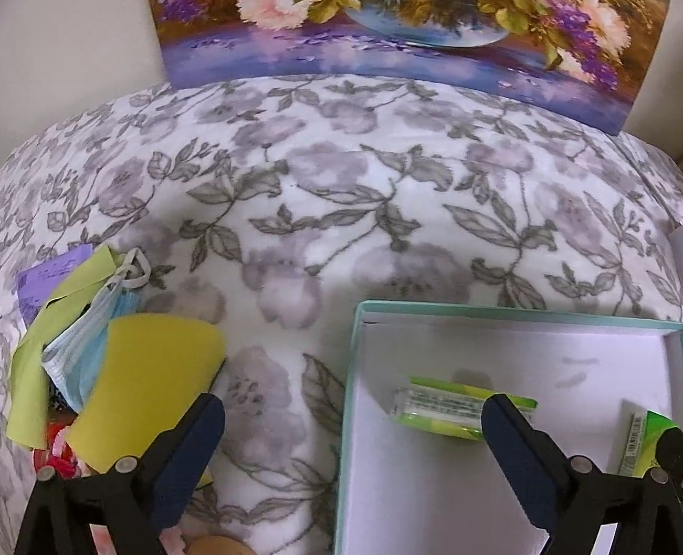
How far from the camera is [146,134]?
295 millimetres

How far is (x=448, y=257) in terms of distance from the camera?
0.212 meters

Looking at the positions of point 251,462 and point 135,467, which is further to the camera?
point 251,462

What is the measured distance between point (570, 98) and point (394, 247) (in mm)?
321

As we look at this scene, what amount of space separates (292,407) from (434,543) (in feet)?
0.391

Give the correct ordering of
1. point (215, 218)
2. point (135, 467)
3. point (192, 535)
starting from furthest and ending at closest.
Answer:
point (215, 218)
point (192, 535)
point (135, 467)

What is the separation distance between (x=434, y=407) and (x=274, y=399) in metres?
0.096

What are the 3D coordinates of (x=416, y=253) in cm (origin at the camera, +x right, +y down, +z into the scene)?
(5.0, -1.7, 21.4)

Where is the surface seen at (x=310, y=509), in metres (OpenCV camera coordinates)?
(-0.019, 0.130, 0.147)

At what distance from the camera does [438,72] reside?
0.298m

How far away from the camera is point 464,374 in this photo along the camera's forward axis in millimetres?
175

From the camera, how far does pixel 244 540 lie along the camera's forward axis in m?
0.138

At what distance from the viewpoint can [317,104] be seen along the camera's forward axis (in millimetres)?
290

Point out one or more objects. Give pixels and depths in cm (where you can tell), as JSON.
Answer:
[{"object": "yellow sponge", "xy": [153, 372], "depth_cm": 14.3}, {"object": "flower painting", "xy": [405, 9]}, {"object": "blue face mask", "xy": [82, 351], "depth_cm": 13.7}, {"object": "green cloth", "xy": [35, 366]}]

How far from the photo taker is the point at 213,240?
0.735 ft

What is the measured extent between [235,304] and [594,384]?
0.838ft

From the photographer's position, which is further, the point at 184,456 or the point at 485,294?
the point at 485,294

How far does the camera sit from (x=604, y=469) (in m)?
0.137
